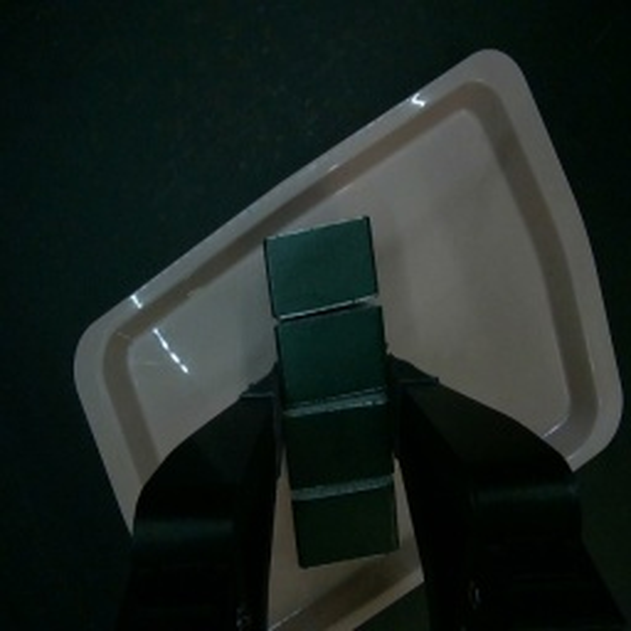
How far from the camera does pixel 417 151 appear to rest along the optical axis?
0.562ft

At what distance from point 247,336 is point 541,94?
0.516 ft

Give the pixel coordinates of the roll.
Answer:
(321, 348)

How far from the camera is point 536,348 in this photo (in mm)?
177

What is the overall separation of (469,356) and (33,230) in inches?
8.06

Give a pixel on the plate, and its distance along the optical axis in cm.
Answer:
[491,225], 17.3 cm

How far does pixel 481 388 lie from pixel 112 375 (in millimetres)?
167

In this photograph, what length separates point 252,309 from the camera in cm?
17.6

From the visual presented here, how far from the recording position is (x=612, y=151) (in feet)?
0.582

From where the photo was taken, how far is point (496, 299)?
0.175 metres

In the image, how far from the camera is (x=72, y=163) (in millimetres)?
174

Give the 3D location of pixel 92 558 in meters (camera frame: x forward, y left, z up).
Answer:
(0.186, 0.109, -0.088)

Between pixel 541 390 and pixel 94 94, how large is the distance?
0.749 feet

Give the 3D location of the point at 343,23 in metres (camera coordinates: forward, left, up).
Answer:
(0.172, -0.012, 0.099)

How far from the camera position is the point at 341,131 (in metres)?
0.174

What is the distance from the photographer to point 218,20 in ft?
0.561
